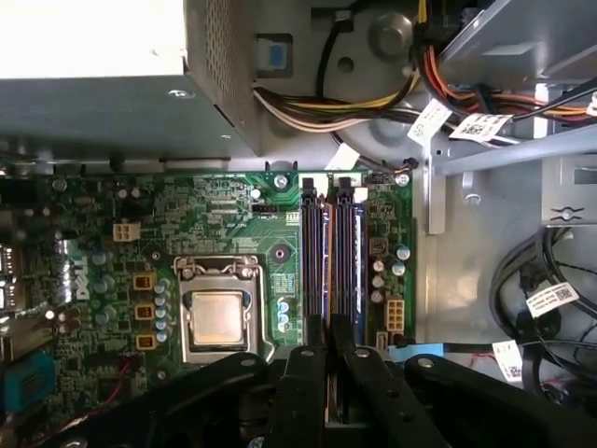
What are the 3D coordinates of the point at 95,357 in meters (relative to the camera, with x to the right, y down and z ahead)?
(-0.126, 0.081, 0.227)

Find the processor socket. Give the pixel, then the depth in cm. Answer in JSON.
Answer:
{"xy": [217, 316], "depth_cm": 22.0}

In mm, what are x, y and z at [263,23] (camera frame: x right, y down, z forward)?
(-22, -123, 221)

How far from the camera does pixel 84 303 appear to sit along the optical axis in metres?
0.224

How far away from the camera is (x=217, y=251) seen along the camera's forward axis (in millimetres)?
222

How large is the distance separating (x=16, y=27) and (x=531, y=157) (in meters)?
0.151

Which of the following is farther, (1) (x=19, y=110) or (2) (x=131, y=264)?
(2) (x=131, y=264)

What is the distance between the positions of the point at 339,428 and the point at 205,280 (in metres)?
0.151

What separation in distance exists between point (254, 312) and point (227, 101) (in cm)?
13.7

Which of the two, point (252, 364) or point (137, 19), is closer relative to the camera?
point (137, 19)

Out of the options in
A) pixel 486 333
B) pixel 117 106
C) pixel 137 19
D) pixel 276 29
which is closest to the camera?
pixel 137 19

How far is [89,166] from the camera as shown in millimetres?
224

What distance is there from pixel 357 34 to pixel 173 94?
171 mm

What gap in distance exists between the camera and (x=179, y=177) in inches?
8.62

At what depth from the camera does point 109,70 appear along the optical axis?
0.249 feet

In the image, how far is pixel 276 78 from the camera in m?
0.223

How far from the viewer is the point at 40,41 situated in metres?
0.075

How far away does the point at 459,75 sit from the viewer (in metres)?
0.189
